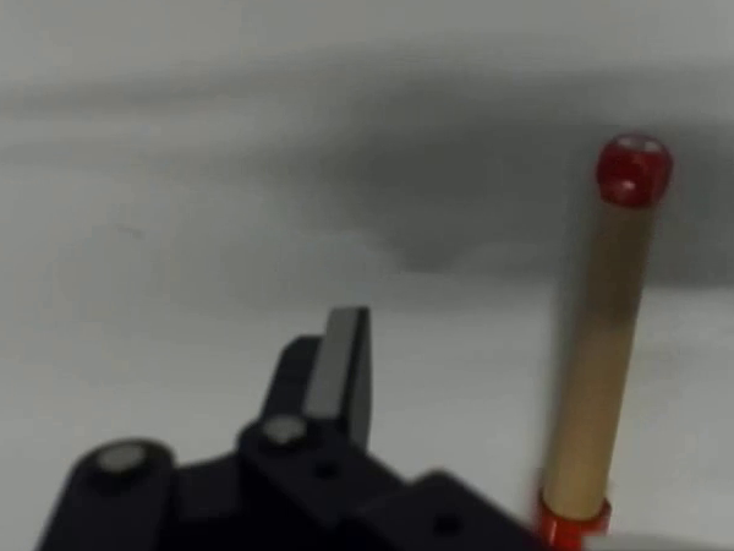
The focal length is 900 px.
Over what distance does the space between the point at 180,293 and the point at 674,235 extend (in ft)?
0.372

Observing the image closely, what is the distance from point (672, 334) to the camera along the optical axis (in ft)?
0.629

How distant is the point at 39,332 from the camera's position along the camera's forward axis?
23.1 cm

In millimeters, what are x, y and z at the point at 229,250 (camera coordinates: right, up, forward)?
(-31, 6, 208)

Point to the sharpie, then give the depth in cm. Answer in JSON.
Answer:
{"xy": [602, 356], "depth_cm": 19.2}

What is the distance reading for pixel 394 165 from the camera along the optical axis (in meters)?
0.189

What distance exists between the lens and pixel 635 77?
0.169 meters

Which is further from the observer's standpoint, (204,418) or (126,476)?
(204,418)

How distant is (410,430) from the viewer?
0.219m

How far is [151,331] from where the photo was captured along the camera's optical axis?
223 mm

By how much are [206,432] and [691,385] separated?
0.393ft

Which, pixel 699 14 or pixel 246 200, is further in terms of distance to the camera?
pixel 246 200

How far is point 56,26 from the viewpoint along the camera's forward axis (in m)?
0.193

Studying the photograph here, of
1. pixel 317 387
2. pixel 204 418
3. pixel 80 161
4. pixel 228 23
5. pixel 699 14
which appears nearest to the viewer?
pixel 317 387

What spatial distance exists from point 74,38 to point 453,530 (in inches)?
5.72

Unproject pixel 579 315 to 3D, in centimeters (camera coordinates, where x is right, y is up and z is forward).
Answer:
(4.6, -0.9, 19.3)

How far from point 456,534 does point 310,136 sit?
0.382 ft

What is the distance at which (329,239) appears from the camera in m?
0.200
